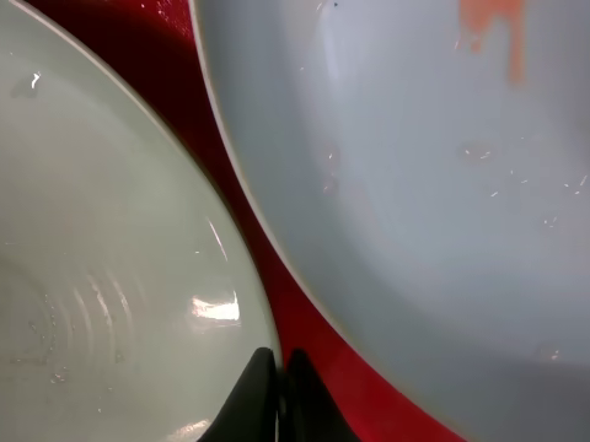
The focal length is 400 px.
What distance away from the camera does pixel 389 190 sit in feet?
0.279

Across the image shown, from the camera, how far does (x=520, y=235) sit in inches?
3.29

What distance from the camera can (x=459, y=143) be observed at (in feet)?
0.264

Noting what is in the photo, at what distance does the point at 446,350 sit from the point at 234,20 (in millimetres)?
83

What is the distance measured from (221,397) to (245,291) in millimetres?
36

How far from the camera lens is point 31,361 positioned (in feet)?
0.409

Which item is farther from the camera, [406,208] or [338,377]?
[338,377]

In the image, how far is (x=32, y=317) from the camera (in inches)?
4.65

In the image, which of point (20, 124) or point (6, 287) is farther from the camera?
point (6, 287)

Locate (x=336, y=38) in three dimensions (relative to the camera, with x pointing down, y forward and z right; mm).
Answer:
(-35, 76, 8)

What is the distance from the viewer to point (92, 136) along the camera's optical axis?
0.093 m

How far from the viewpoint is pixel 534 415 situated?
0.295 ft

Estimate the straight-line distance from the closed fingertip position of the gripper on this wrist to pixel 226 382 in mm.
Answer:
24

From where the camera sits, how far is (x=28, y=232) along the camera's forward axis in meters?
0.107

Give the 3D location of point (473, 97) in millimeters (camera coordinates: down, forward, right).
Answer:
(-24, 78, 34)

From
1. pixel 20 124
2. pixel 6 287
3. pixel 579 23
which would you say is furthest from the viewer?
pixel 6 287

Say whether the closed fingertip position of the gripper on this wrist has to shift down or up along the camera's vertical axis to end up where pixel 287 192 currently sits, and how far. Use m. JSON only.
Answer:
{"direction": "up", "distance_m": 0.041}

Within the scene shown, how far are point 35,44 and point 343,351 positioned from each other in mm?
104

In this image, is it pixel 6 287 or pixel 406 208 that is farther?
pixel 6 287

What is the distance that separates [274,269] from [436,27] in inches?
2.44

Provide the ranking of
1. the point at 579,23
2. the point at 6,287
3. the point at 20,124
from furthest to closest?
the point at 6,287, the point at 20,124, the point at 579,23

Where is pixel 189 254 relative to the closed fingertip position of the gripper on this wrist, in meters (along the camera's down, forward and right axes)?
(-0.026, 0.004, -0.023)

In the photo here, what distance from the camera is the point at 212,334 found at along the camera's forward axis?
10.6 centimetres

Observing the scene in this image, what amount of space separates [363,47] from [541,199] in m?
0.047

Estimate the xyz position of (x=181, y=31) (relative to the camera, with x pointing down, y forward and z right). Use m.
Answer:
(-0.040, 0.084, -0.024)

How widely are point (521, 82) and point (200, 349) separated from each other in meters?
0.097

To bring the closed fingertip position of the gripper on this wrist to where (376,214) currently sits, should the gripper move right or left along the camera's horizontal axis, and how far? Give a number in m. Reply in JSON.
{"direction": "right", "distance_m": 0.021}
